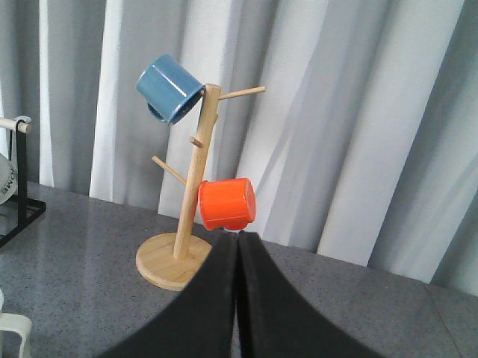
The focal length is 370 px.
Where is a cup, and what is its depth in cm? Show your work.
Position in the image: (169, 89)
Edges: (145, 70), (190, 110)
Apparent span = √((190 − 145)² + (110 − 70)²) = 60 px
Physical span ≈ 7.8 cm
Distance from the camera = focal length × physical span ÷ apparent span = 370 × 7.8 ÷ 60 = 48.1 cm
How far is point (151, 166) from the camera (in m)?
0.714
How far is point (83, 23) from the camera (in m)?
0.619
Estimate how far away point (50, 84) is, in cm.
63.1
